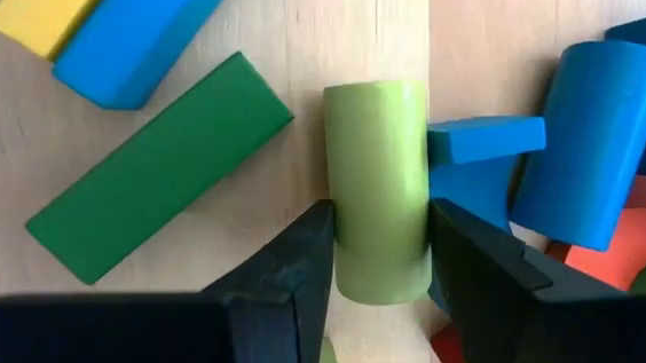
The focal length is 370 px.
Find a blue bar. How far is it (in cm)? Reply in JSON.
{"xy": [148, 22], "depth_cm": 8.4}
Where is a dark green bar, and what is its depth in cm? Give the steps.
Location: (159, 167)
Edge pixels: (54, 256), (267, 84)
Size in the image = √((267 − 54)² + (256 − 84)²) = 274 px
Real size ≈ 6.9 cm
Distance = focal length × real size / size in the image = 370 × 6.9 / 274 = 9.3 cm
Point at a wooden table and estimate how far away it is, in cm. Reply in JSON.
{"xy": [354, 21], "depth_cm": 11.3}
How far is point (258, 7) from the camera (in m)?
0.108
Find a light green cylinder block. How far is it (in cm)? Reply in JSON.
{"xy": [376, 186], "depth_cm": 9.4}
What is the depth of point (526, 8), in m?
0.121
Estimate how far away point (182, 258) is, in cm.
11.3
